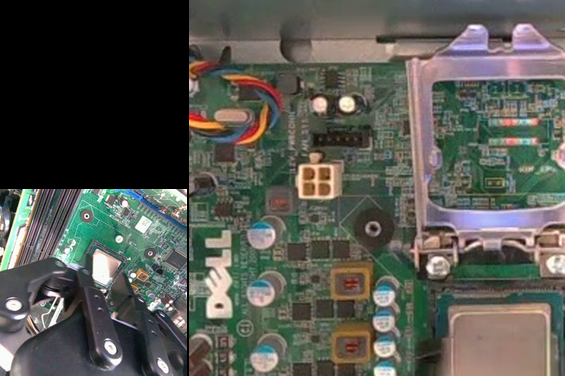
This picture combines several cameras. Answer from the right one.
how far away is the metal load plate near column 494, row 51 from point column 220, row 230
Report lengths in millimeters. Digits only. 99
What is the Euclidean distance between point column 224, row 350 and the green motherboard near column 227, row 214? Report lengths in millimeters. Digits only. 41
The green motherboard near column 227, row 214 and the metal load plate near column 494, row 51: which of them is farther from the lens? green motherboard
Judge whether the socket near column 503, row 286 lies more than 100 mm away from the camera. yes
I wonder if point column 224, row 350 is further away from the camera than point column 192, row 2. yes
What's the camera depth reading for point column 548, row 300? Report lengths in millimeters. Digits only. 169
